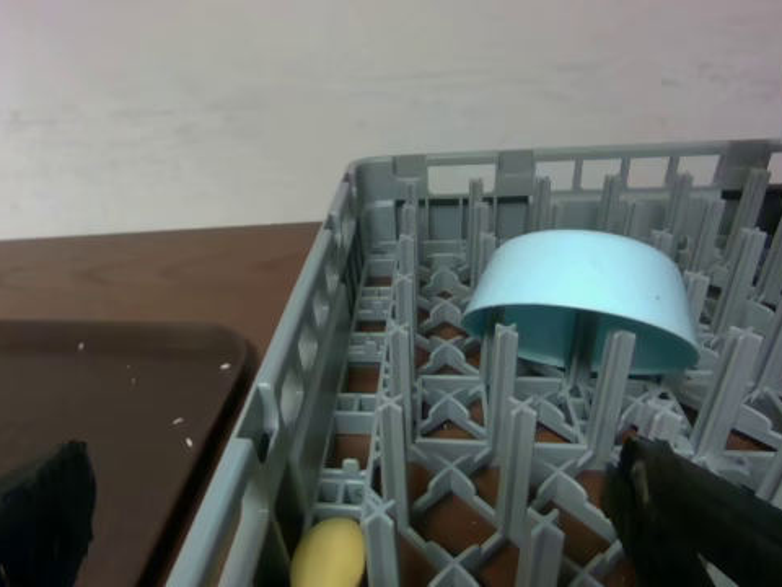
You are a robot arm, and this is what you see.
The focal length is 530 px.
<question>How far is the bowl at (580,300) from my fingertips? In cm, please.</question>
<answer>Close to 17.8 centimetres.</answer>
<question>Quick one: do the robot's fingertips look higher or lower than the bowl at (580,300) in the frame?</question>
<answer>In the frame, the robot's fingertips appear lower than the bowl at (580,300).</answer>
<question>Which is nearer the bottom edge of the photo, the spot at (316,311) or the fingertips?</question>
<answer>The fingertips are closer to the bottom edge than the spot at (316,311).</answer>
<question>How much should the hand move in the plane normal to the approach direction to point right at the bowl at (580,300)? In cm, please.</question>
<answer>Move the gripper 10.4 centimetres to the right and 3.0 centimetres down.</answer>
